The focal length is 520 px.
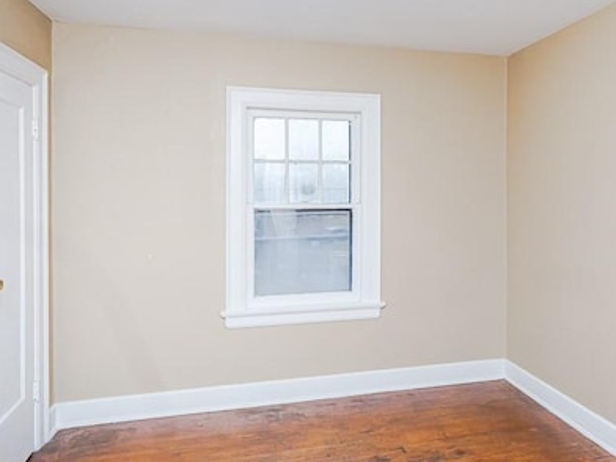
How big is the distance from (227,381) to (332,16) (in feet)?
8.00

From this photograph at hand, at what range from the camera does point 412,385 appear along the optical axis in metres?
3.76

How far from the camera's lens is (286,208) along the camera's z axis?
3.66 meters

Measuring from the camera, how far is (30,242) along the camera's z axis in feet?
9.90

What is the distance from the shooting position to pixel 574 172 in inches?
118

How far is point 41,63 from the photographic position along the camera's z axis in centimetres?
314

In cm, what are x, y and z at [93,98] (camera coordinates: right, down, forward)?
(-131, -82, 337)

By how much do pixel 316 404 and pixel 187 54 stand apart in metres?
2.48

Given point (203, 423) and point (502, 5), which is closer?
point (502, 5)

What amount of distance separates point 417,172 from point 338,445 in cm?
193

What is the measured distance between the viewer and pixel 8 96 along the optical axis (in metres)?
2.72

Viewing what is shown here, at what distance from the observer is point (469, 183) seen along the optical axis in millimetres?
3775

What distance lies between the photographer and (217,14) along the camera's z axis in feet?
10.1

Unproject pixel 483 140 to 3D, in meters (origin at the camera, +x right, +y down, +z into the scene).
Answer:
(1.34, -0.69, 3.78)

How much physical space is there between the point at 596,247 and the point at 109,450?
3.04 metres

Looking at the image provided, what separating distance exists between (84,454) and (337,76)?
2.79 meters

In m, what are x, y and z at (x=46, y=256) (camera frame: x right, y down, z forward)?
(-1.50, 0.15, 3.22)

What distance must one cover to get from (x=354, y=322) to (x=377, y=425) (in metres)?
0.75

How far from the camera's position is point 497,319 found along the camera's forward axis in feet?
12.6

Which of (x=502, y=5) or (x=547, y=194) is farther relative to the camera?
(x=547, y=194)
